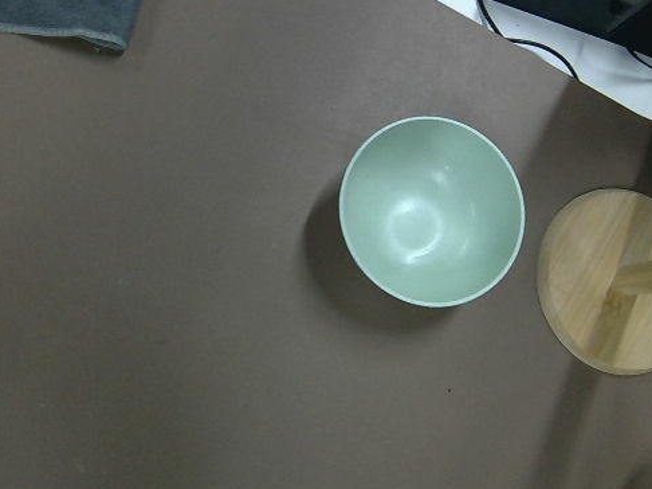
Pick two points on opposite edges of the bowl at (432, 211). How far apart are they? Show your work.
Actual size ~ 13.3 cm
Edges: (431, 117), (431, 306)
Size in the image = 306 - 117 = 189 px
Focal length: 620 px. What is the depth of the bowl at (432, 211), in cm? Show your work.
Distance = focal length * actual size / size in the image = 620 * 13.3 / 189 = 43.6 cm
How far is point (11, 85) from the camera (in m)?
0.440
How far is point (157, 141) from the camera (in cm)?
45.4
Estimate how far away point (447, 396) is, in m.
0.463
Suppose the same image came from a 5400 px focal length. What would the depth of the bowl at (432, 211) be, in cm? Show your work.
Distance = focal length * actual size / size in the image = 5400 * 13.3 / 189 = 380.0 cm
